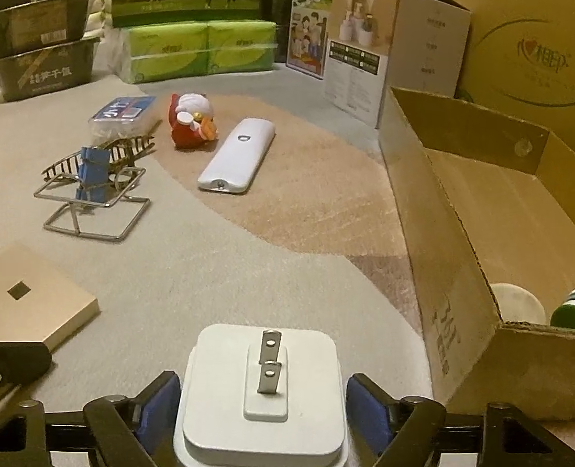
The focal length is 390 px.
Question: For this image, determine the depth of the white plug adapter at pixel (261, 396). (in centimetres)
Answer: Approx. 10.9 centimeters

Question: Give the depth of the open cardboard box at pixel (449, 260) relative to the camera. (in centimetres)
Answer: Approx. 17.4 centimeters

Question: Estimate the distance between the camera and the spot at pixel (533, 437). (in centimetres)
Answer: Approx. 6.4 centimeters

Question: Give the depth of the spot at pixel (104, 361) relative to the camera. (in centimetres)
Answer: Approx. 15.8 centimeters

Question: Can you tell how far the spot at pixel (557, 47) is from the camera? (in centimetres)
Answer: Approx. 33.6 centimeters

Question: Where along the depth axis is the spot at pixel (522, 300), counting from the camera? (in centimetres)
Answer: Approx. 15.7 centimeters

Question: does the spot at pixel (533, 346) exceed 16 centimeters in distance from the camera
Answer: No

